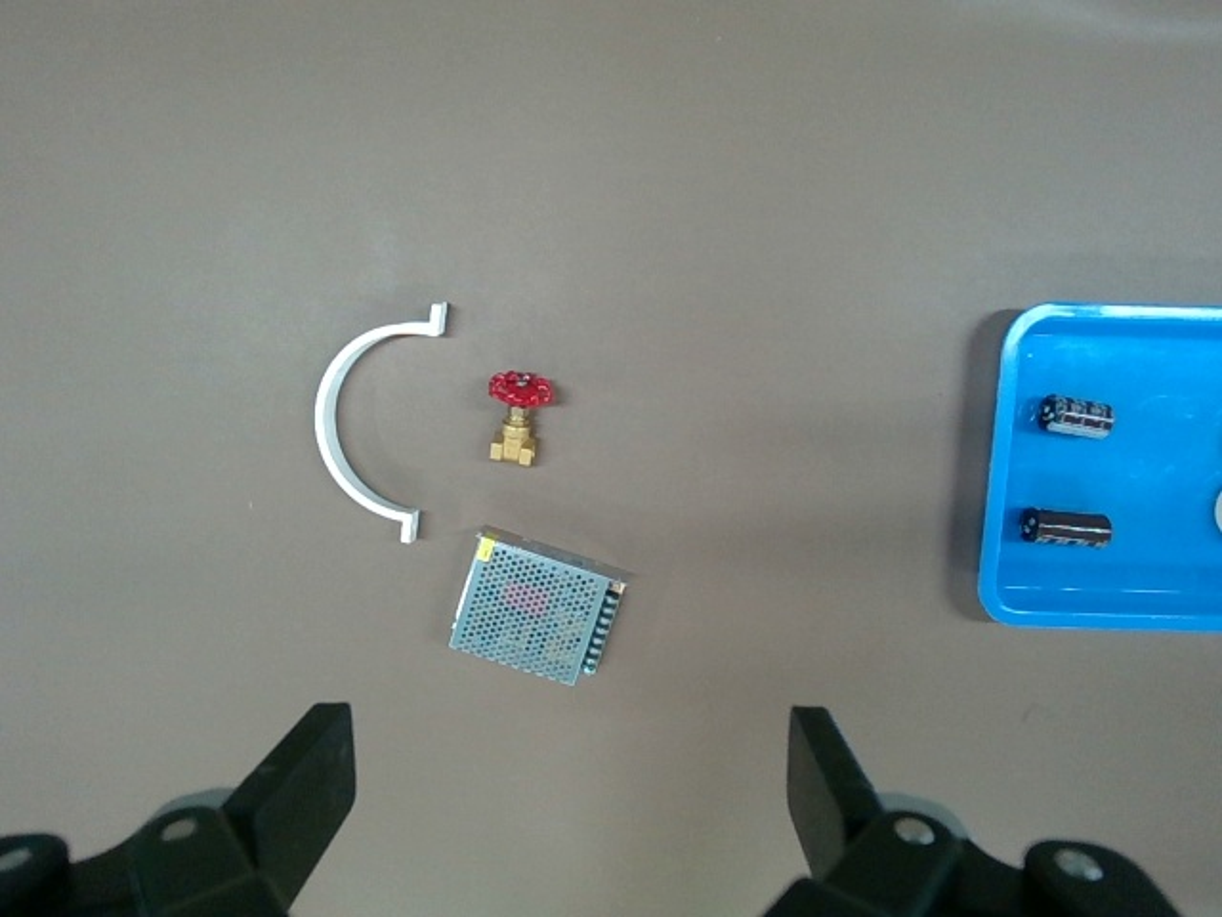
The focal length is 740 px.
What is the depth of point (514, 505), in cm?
63.5
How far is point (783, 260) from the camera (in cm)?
60.3
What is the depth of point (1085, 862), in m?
0.094
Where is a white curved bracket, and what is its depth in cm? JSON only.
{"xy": [430, 329], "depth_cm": 60.0}
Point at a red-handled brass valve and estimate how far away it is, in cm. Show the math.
Location: (524, 390)
Opposite edges: (521, 371), (521, 465)
Span in the image = 465 - 371 = 94 px
Actual span ≈ 7.6 cm
Depth = focal length * actual span / span in the image = 740 * 7.6 / 94 = 59.8 cm
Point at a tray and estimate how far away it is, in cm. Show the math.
Location: (1148, 362)
Opposite edges: (1100, 306), (1100, 627)
Span in the image = 627 - 306 = 321 px
Actual span ≈ 26.2 cm
Depth = focal length * actual span / span in the image = 740 * 26.2 / 321 = 60.4 cm
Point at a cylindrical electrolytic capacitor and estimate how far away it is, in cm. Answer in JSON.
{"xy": [1045, 526], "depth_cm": 60.2}
